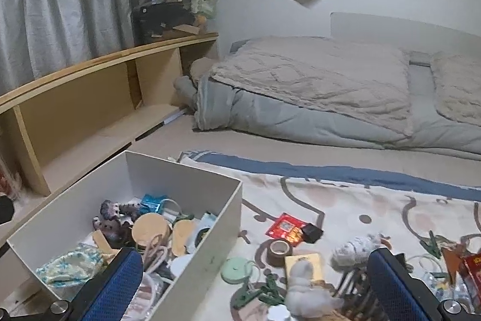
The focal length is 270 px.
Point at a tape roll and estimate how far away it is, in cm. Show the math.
Location: (279, 249)
Endpoints: (279, 238), (279, 267)
Span in pixels = 267 - 238 = 29 px
Actual span ~ 4.6 cm
Distance from the camera = focal length * actual span / span in pixels = 270 * 4.6 / 29 = 42.8 cm
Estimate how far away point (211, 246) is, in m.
0.339
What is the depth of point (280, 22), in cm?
106.6
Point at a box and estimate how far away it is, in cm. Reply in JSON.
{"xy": [62, 224], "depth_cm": 35.2}
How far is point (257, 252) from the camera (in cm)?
42.9
